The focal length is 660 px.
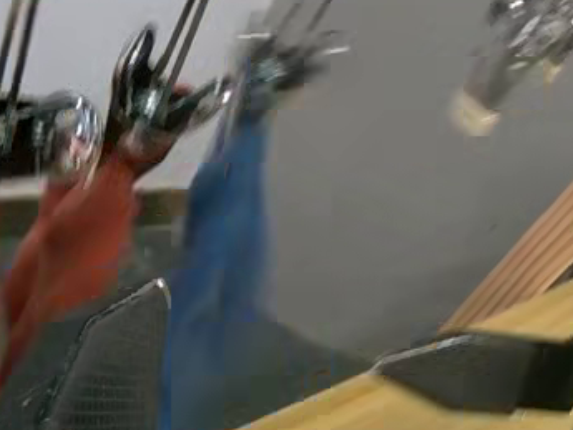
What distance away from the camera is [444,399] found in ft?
0.62

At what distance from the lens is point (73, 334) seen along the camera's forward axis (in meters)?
0.08

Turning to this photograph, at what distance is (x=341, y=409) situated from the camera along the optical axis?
35.6cm

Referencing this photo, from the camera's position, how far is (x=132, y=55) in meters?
0.17
